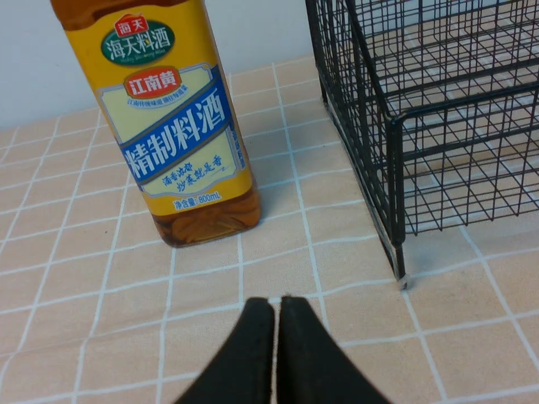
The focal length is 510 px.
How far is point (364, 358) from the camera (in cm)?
29.5
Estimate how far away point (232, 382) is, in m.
0.08
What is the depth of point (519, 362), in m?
0.28
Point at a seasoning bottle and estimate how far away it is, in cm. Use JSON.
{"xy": [173, 112], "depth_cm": 31.6}
